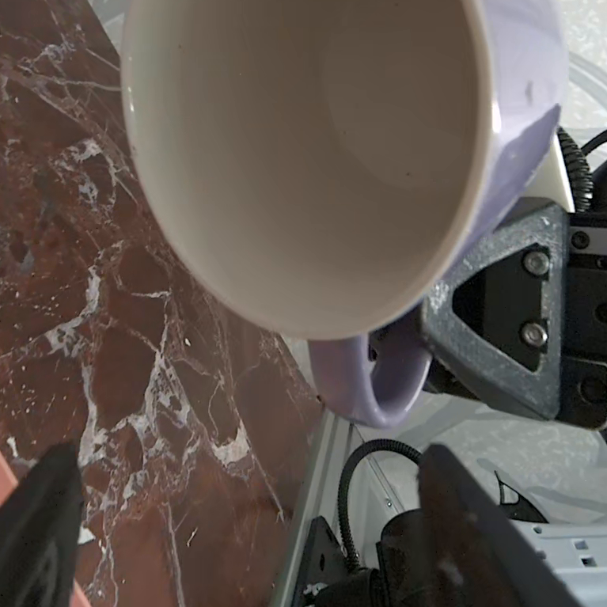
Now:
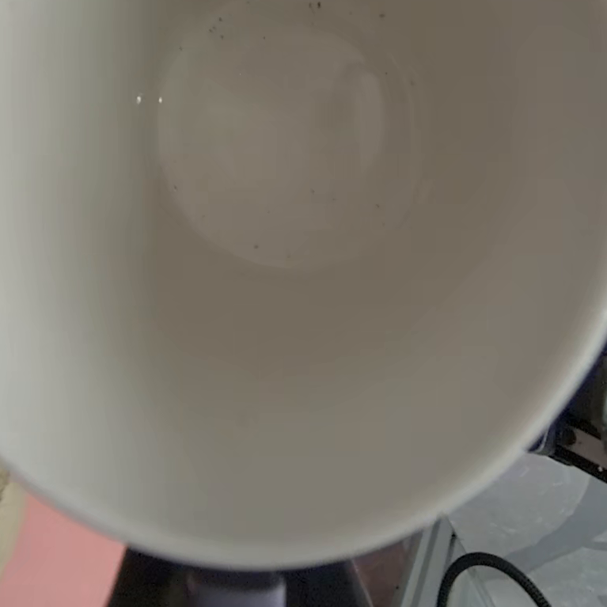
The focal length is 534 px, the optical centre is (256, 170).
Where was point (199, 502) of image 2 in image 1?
moved
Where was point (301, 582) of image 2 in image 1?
on the gripper
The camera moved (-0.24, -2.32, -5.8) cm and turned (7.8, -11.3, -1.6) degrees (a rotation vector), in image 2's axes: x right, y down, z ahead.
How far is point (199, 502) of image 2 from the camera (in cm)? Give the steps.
Same point in image 1: it moved, so can't triangulate
Depth ≈ 6.7 cm
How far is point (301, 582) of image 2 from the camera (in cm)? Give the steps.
Same point in image 1: it moves with the camera, so can't triangulate
Depth ≈ 6.4 cm
